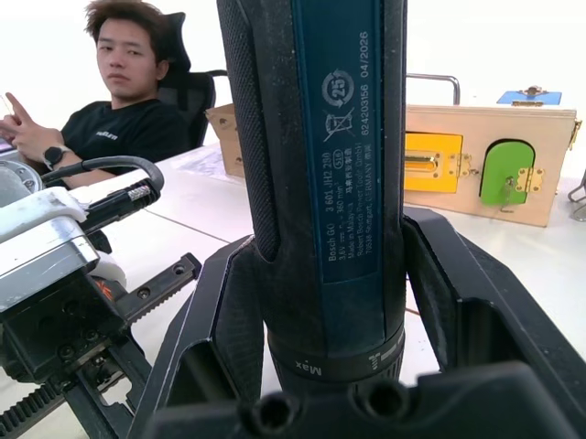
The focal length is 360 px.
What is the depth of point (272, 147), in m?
0.068
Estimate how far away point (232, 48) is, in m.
0.067
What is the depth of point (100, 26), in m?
0.944
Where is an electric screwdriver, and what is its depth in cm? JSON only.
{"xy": [316, 66], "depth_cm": 6.2}
